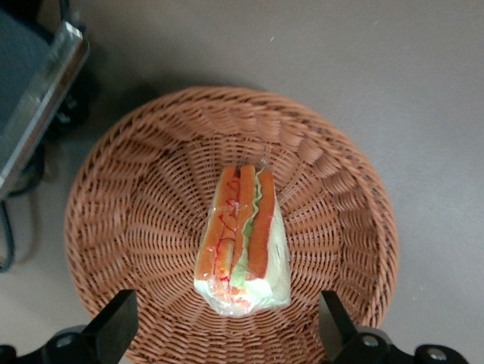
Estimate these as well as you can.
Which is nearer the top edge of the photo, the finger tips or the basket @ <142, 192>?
the basket @ <142, 192>
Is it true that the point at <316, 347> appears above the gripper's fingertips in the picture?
no
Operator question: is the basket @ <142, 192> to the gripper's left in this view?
yes
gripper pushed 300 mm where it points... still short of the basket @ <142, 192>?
no
